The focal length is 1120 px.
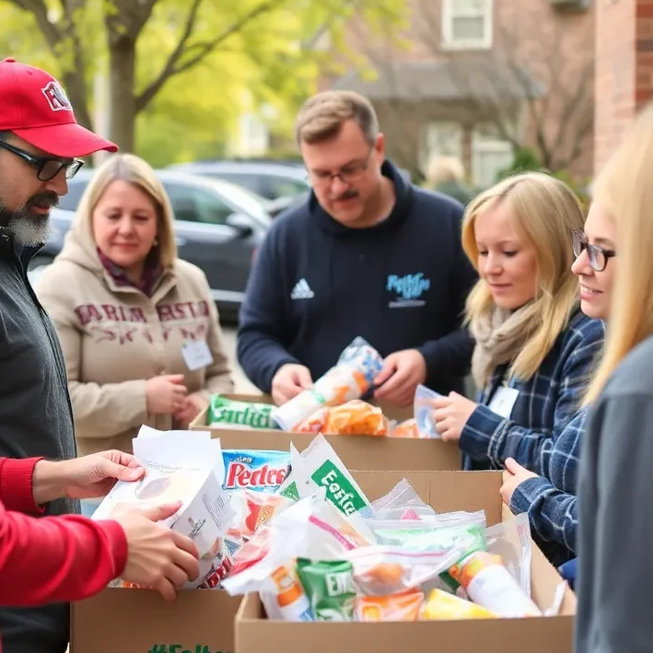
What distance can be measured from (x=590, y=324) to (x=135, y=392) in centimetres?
148

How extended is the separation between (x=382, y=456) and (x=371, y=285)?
38.8 inches

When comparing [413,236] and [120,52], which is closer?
[413,236]

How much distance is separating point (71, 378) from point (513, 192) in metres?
1.56

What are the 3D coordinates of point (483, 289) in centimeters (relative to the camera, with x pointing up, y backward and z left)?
(10, -303, -42)

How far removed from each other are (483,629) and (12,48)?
17395mm

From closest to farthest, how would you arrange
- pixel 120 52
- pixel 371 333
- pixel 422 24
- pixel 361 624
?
1. pixel 361 624
2. pixel 371 333
3. pixel 120 52
4. pixel 422 24

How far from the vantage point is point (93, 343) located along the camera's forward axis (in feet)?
11.7

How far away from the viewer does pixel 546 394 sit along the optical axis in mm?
2662

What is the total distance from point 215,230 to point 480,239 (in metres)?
9.84

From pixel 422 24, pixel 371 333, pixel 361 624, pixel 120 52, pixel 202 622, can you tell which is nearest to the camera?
pixel 361 624

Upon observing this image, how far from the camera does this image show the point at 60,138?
2.33m

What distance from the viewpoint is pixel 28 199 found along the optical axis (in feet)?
7.64

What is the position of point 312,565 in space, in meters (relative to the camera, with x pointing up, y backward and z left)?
(-0.37, -1.79, 0.02)

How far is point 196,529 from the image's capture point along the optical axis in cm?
200

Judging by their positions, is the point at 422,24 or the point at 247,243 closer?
the point at 247,243

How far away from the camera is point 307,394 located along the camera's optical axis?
3.03 m

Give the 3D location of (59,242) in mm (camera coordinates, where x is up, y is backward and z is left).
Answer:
(861, -11502, 2745)

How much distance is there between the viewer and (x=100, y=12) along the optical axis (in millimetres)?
11590

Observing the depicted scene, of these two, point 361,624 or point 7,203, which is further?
point 7,203

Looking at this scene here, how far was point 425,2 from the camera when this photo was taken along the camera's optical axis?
77.1 feet

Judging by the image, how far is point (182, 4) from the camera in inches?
596

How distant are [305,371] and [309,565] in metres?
1.65
